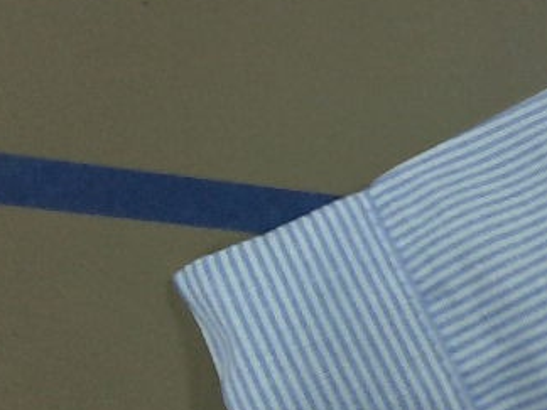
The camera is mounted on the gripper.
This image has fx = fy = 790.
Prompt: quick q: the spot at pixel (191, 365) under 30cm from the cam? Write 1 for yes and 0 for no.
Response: 1

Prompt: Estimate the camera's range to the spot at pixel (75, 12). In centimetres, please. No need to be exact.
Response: About 17cm from the camera.

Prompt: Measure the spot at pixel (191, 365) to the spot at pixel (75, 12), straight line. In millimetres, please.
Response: Around 76mm.

